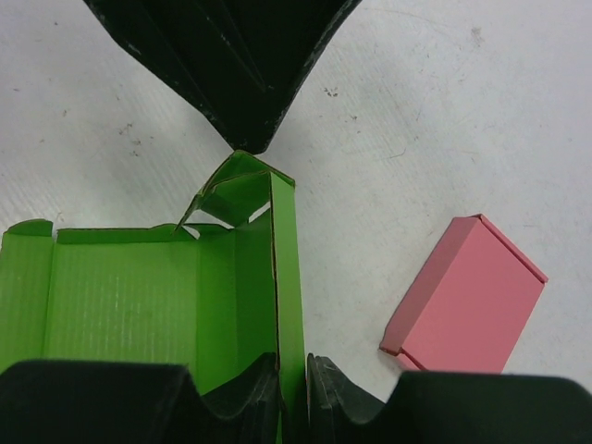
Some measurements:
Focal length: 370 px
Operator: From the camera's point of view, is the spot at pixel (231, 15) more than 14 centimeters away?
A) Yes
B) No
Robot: B
